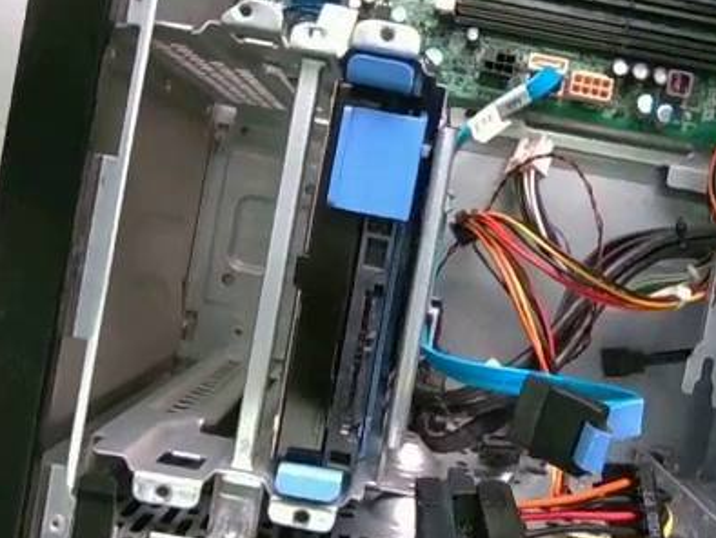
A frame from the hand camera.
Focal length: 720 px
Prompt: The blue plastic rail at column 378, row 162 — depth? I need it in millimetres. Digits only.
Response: 181

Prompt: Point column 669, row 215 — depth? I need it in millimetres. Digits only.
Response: 325

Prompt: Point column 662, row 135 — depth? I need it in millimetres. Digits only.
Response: 314

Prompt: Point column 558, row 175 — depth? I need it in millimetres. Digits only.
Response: 324

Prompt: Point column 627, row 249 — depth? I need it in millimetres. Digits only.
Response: 284

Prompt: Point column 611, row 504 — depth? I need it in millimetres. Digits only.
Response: 166

